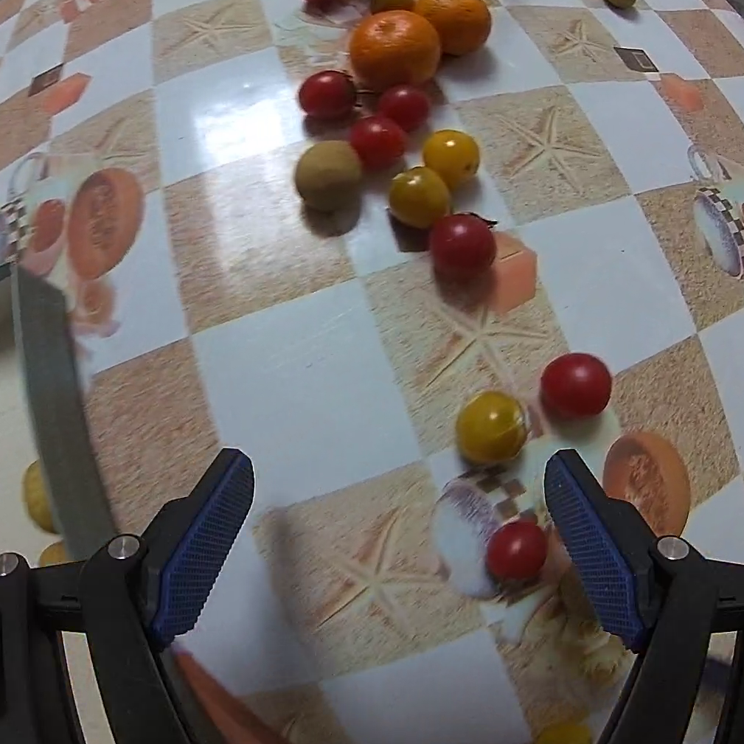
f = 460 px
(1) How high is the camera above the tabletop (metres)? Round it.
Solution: 0.15 m
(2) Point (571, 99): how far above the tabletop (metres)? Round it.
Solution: 0.00 m
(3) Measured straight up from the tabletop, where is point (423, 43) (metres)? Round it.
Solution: 0.03 m
